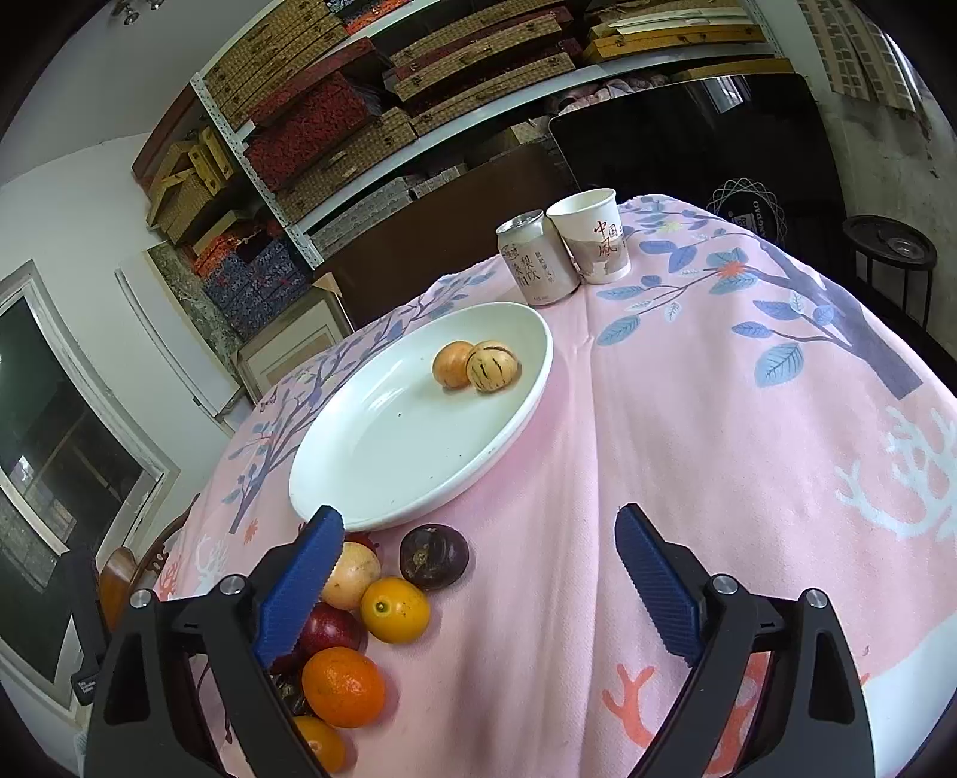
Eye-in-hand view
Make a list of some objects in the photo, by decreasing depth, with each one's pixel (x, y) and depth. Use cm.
red patterned box: [334, 110]; 74.9 cm
yellow orange fruit: [448, 365]; 30.9 cm
white oval plate: [392, 446]; 30.5 cm
white paper cup: [588, 222]; 29.3 cm
yellow orange fruit: [392, 609]; 15.6 cm
yellow orange fruit: [343, 687]; 12.7 cm

